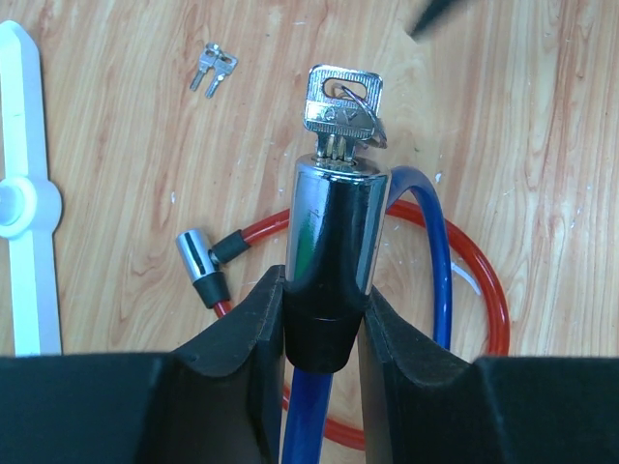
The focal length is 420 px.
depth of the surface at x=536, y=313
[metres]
Somewhere near 0.261 m.

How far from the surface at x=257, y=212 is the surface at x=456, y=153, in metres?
I'd say 0.157 m.

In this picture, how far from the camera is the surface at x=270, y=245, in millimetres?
Close to 326 mm.

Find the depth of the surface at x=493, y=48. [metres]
The surface at x=493, y=48 sits about 0.296 m away.

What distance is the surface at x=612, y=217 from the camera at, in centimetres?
I'd say 25.6 cm.

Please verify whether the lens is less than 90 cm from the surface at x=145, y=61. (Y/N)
Y

